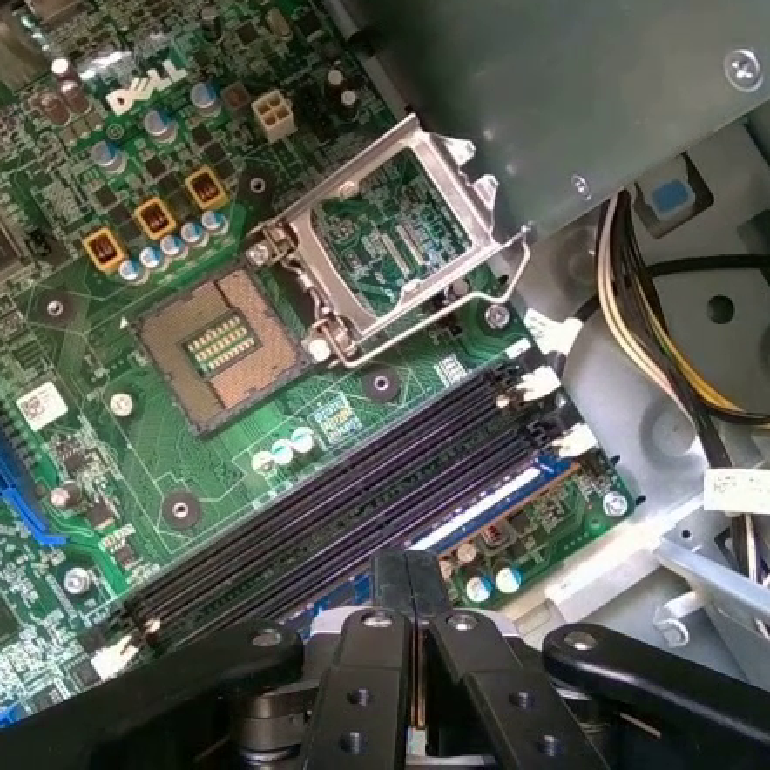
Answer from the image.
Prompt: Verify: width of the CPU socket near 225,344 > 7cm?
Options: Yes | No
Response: No

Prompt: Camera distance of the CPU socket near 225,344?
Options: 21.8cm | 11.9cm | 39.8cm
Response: 21.8cm

